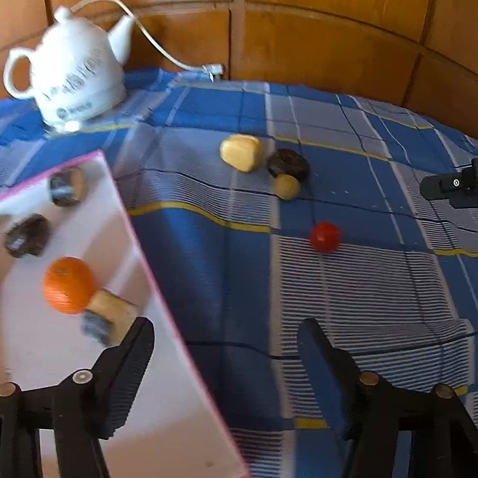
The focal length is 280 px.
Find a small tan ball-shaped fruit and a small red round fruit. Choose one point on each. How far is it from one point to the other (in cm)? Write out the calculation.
Small tan ball-shaped fruit: at (285, 183), depth ≈ 24.6 cm
Small red round fruit: at (325, 234), depth ≈ 20.9 cm
Difference in the image plane ≈ 5.4 cm
Depth difference = 24.6 - 20.9 = 3.7 cm
Total distance = sqrt(difference in the image plane^2 + depth difference^2) = sqrt(5.4^2 + 3.7^2) = 6.5 cm
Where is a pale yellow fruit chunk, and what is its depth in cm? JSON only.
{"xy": [240, 151], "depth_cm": 27.1}
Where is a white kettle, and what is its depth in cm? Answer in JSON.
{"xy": [75, 66], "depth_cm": 27.6}
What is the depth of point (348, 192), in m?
0.27
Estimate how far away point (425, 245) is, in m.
0.23
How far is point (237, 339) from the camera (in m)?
0.16
